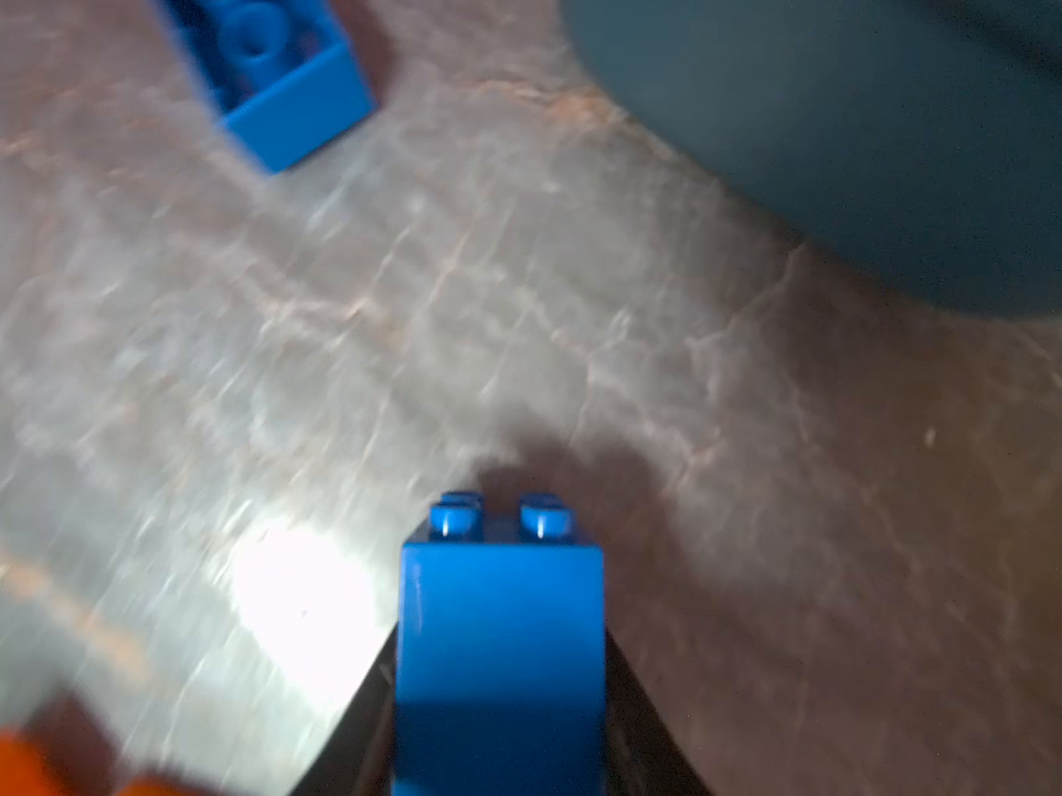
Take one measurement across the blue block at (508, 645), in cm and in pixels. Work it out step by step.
Real size ≈ 3.2 cm
Edge pixels: (397, 643), (604, 647)
Size in the image = √((604 − 397)² + (647 − 643)²) = 207 px
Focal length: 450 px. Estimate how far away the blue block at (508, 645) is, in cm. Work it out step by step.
Distance from the camera = focal length × real size / size in the image = 450 × 3.2 / 207 = 7.0 cm
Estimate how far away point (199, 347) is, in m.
0.115
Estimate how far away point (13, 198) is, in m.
0.122
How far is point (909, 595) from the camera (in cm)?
9.8
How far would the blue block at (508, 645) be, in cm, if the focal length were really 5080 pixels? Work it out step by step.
Distance from the camera = focal length × real size / size in the image = 5080 × 3.2 / 207 = 78.5 cm
